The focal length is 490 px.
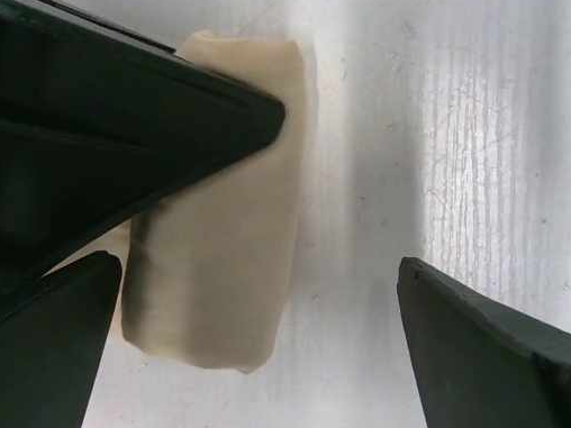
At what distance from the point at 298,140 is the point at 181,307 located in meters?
0.060

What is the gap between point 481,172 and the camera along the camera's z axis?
0.162 meters

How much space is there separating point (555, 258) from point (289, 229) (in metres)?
0.093

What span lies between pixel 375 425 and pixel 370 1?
0.153m

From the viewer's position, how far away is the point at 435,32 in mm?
154

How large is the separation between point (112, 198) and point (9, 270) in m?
0.029

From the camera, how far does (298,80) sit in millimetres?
145

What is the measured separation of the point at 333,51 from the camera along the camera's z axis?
6.23 inches

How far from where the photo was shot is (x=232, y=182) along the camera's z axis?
14.0 cm

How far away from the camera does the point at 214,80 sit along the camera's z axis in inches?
4.80

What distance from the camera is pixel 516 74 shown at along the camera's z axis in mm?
154

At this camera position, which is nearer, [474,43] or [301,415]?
[474,43]

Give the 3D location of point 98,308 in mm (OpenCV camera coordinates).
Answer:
(-51, 26, 130)

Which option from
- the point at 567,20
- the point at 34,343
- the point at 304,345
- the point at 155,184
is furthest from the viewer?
the point at 304,345

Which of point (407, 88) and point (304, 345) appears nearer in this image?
point (407, 88)

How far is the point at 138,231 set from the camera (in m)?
0.138

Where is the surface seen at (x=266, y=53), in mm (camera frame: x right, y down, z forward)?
(-5, -47, 141)

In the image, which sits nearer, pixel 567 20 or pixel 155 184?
pixel 155 184

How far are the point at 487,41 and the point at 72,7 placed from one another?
0.132m

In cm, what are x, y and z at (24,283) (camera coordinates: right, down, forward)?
(-6.2, 1.6, 11.3)

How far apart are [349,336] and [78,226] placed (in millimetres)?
106

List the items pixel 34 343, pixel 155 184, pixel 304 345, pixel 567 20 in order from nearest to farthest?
pixel 34 343 < pixel 155 184 < pixel 567 20 < pixel 304 345

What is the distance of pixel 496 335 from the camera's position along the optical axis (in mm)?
86
